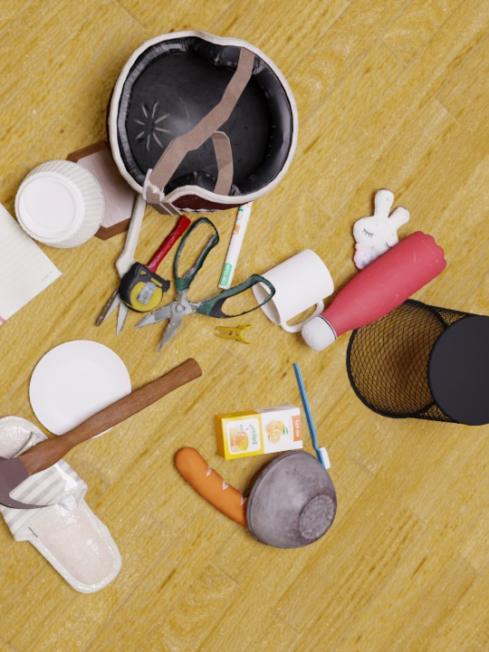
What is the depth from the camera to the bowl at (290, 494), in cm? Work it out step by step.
Edge pixels: (290, 451), (290, 548)
Actual size parallel to the image plane ~ 13.7 cm
Apparent size = 548 - 451 = 97 px
Focal length ~ 830 px
Distance = focal length * actual size / apparent size = 830 * 13.7 / 97 = 117.2 cm
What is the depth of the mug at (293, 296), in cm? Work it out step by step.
Edge pixels: (265, 315), (326, 266)
Actual size parallel to the image plane ~ 11.1 cm
Apparent size = sqrt((326 - 265)**2 + (315 - 266)**2) = 78 px
Distance = focal length * actual size / apparent size = 830 * 11.1 / 78 = 118.1 cm
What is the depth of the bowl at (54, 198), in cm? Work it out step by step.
Edge pixels: (14, 203), (105, 203)
Actual size parallel to the image plane ~ 11.6 cm
Apparent size = 105 - 14 = 91 px
Distance = focal length * actual size / apparent size = 830 * 11.6 / 91 = 105.8 cm
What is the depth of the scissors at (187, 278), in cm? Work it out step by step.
Edge pixels: (135, 325), (214, 248)
Actual size parallel to the image plane ~ 15.2 cm
Apparent size = sqrt((214 - 135)**2 + (325 - 248)**2) = 110 px
Distance = focal length * actual size / apparent size = 830 * 15.2 / 110 = 114.7 cm
